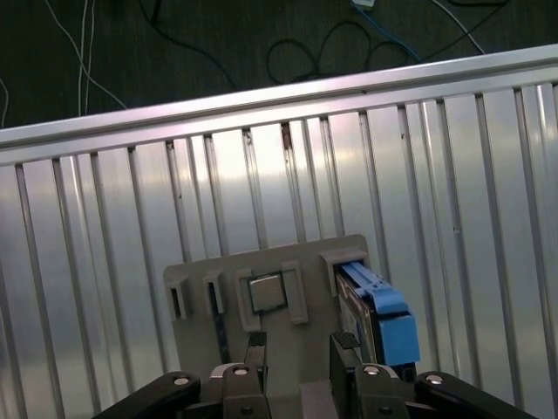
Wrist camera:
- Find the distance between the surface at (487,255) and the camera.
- 35.3 cm.
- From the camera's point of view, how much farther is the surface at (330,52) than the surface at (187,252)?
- 80.7 cm.
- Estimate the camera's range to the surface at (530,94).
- 34.8 cm.
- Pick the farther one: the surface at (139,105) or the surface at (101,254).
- The surface at (139,105).
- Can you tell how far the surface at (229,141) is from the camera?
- 35.3 cm.
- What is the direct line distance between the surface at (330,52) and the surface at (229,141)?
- 96.8 cm.
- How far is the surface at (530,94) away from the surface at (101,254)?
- 47.0 cm.
